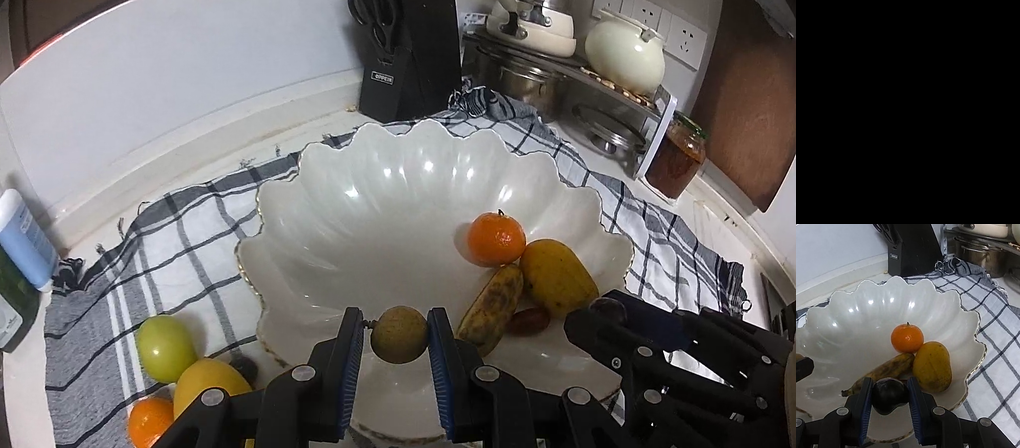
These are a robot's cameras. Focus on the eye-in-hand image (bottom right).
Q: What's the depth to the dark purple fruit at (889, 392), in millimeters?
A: approx. 102 mm
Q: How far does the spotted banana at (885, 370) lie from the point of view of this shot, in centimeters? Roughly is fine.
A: approx. 19 cm
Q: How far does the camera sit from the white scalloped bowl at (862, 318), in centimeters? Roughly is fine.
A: approx. 30 cm
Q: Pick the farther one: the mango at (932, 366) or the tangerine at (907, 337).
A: the tangerine
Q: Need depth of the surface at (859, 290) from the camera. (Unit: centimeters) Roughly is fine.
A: approx. 29 cm
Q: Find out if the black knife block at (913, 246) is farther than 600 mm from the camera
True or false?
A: false
